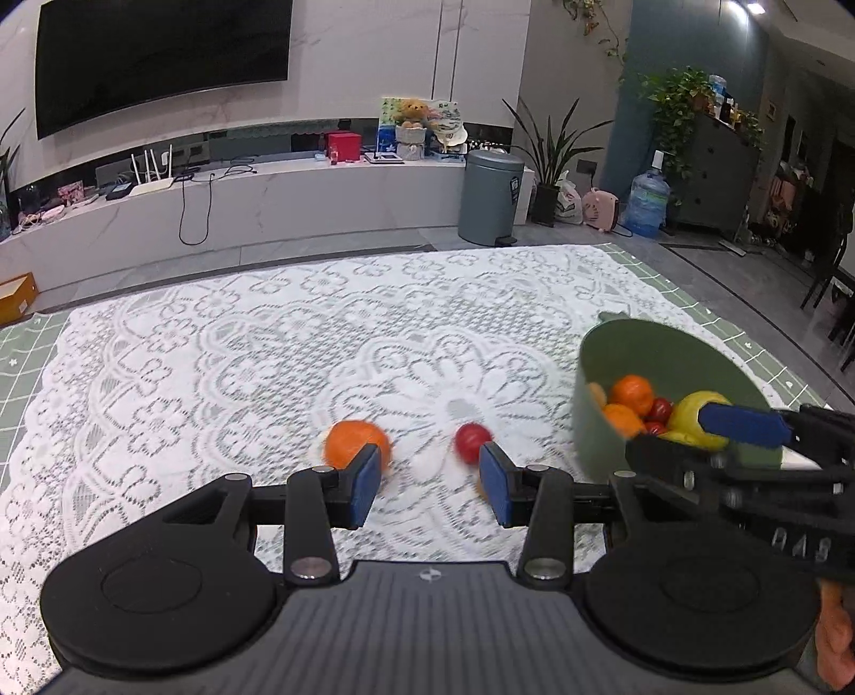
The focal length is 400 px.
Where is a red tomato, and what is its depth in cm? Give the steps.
Location: (470, 435)
Edge pixels: (460, 458), (481, 425)
Span in the image = sqrt((481 - 460)^2 + (458 - 425)^2) = 39 px
True span ≈ 2.9 cm
Distance from the camera = focal length * true span / span in the image = 400 * 2.9 / 39 = 29.7 cm
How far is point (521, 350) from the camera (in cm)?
41.9
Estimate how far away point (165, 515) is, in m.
0.069
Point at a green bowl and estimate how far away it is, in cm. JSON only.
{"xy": [678, 363], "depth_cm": 33.8}
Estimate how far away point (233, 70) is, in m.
1.181
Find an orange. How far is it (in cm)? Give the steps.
Location: (348, 435)
Edge pixels: (324, 445), (390, 445)
Span in the image = 390 - 324 = 66 px
True span ≈ 4.5 cm
Distance from the camera = focal length * true span / span in the image = 400 * 4.5 / 66 = 27.3 cm
